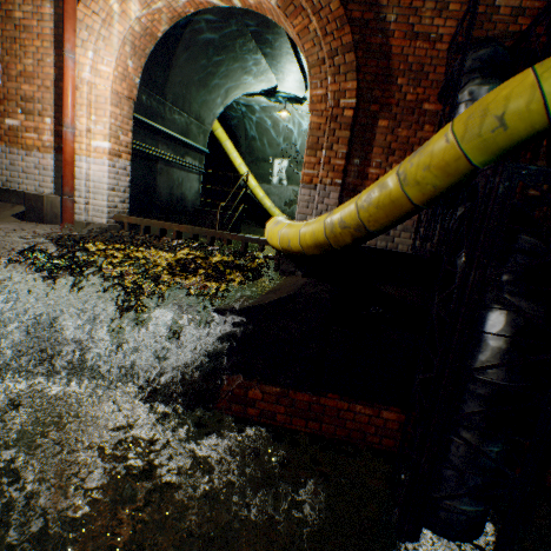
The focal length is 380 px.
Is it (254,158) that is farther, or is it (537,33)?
(254,158)

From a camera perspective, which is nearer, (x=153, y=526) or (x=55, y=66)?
(x=153, y=526)

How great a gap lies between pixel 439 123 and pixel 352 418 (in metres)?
3.62

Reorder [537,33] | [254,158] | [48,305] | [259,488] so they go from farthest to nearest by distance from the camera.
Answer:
[254,158], [537,33], [48,305], [259,488]

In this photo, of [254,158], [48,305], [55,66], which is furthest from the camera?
[254,158]

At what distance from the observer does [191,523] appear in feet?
14.2

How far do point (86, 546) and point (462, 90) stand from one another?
24.3 feet

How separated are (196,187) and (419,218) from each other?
26.4 ft

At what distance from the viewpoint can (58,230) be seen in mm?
6171

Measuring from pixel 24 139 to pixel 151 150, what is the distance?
253cm

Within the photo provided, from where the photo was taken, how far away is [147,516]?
4.68m

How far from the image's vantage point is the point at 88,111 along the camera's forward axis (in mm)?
6344

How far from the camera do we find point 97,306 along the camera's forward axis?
15.3 feet

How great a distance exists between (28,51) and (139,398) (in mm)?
5864

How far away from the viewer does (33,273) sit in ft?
14.4

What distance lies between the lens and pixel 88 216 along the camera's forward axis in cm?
664

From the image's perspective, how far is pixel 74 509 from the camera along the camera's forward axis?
4.91 meters

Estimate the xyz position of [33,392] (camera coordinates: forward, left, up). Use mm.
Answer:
(4656, 2938, -1451)

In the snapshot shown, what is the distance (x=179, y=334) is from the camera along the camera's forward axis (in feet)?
12.9

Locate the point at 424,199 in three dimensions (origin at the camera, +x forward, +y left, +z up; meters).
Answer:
(2.93, -1.16, 0.58)

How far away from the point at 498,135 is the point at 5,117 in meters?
7.44

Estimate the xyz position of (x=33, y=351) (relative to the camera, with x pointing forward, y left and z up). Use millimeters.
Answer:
(4582, 2862, -926)

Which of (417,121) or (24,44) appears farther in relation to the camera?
(24,44)
